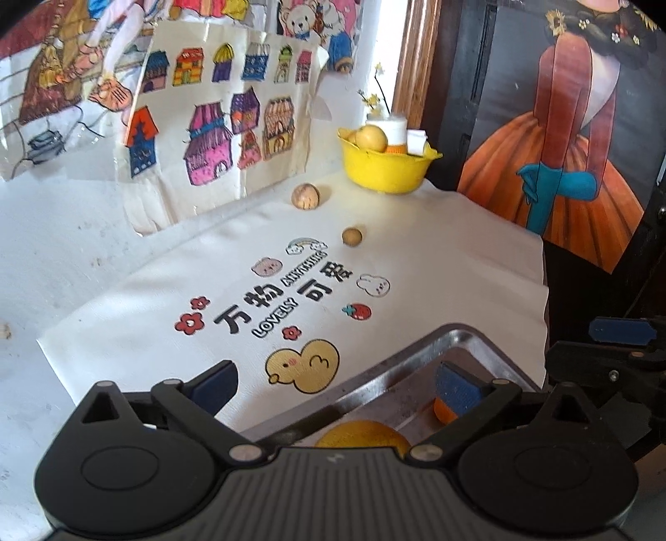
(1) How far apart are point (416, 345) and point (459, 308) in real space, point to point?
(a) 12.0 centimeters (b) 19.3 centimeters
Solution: (a)
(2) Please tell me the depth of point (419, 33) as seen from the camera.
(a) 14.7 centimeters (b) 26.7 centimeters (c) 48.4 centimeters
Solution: (c)
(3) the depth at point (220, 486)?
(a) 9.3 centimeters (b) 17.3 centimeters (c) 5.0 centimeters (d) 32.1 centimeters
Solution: (c)
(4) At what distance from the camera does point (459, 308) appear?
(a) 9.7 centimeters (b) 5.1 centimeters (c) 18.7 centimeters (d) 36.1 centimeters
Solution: (d)
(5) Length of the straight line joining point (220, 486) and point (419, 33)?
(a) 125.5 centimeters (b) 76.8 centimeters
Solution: (b)
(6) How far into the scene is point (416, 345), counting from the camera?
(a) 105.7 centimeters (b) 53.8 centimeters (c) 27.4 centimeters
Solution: (c)
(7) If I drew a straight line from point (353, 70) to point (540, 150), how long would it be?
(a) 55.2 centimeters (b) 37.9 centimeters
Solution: (a)
